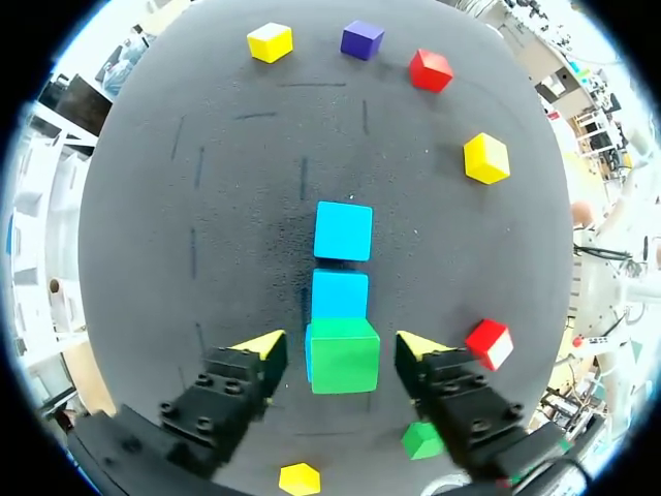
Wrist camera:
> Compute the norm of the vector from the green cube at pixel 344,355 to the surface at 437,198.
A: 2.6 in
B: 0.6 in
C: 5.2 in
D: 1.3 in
C
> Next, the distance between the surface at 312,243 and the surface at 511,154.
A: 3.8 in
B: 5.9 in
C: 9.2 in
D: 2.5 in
C
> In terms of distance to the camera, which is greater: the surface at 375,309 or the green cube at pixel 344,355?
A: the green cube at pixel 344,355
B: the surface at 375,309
B
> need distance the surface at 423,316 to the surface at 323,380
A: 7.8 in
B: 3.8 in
B
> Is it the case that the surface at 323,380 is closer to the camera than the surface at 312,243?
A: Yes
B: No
A
